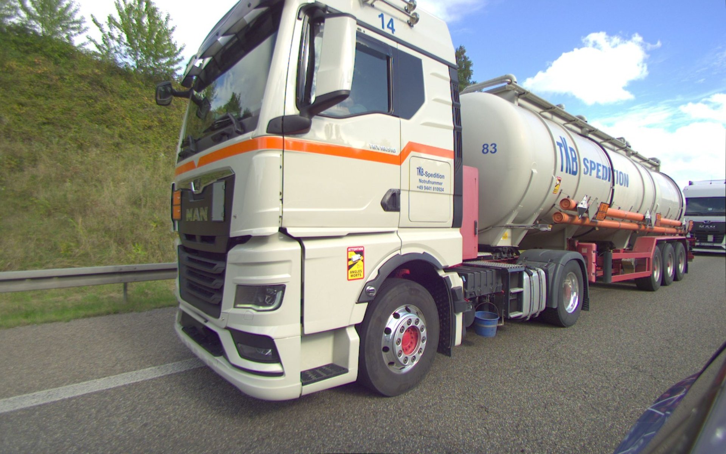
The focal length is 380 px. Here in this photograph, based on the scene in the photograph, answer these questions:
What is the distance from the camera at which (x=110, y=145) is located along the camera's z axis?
14.5 m

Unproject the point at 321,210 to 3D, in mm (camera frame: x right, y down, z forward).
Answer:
(-265, -86, 2741)

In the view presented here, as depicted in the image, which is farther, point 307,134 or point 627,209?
point 627,209

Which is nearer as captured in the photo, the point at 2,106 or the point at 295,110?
the point at 295,110

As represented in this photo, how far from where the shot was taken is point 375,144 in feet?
9.93

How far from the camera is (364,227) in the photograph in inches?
117

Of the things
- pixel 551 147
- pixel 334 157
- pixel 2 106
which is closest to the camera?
pixel 334 157

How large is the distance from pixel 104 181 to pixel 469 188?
12.7m

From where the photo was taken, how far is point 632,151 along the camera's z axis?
31.7 feet

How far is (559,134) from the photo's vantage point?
230 inches

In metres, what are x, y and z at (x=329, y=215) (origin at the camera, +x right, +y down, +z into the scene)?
(-0.21, -0.05, 2.78)

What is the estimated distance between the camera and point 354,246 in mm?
2886

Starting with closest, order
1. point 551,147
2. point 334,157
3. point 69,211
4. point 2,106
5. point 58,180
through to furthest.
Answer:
point 334,157 → point 551,147 → point 69,211 → point 58,180 → point 2,106

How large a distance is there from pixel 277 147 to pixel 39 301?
27.1 feet

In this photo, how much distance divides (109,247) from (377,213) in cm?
962

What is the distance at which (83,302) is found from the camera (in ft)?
26.3

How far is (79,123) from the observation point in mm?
14461

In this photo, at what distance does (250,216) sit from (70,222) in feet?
35.1

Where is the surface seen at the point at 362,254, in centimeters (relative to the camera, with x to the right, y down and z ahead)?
(3, 24, 292)

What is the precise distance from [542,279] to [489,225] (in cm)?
104

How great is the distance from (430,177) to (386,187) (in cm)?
59

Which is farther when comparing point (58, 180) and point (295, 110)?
point (58, 180)

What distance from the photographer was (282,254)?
256 centimetres
